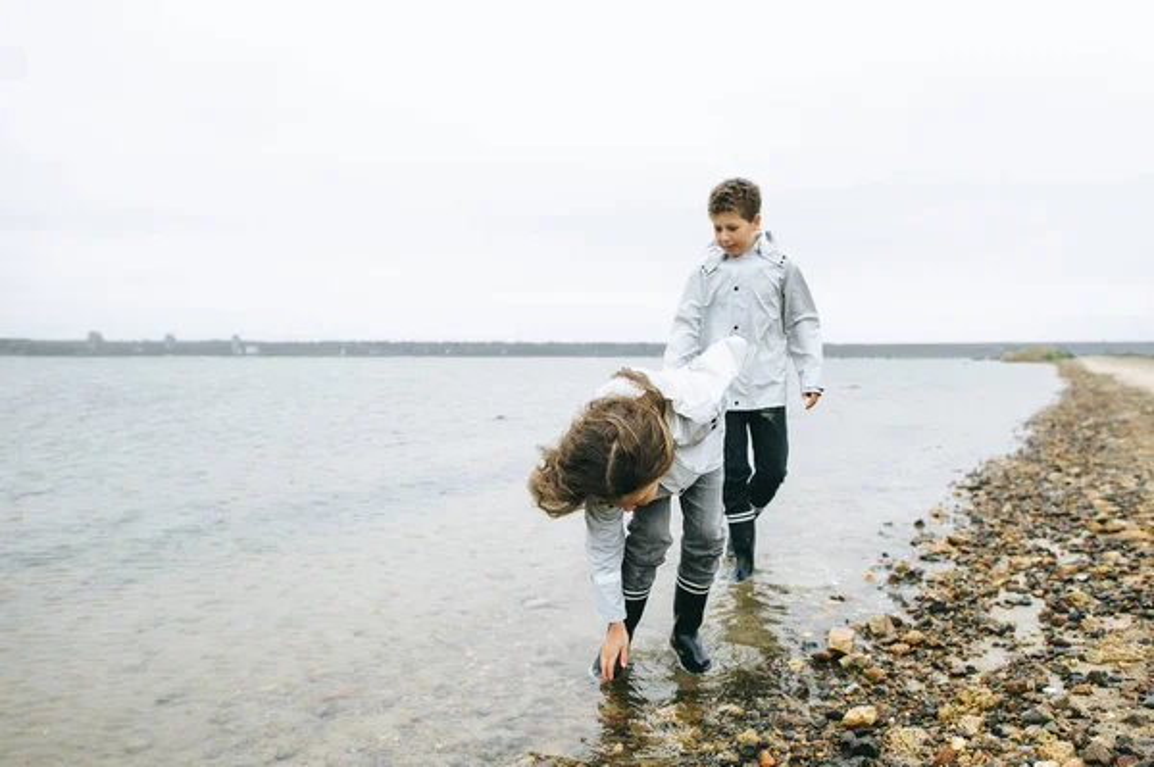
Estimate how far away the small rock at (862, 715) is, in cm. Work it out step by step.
Endpoints: (842, 717), (878, 716)
Physical span ≈ 13.6 cm
Span in the image = √((878 − 842)² + (717 − 716)²) = 36 px
Focal length ≈ 790 px
Distance from the camera = focal length × physical span ÷ span in the image = 790 × 13.6 ÷ 36 = 298.4 cm
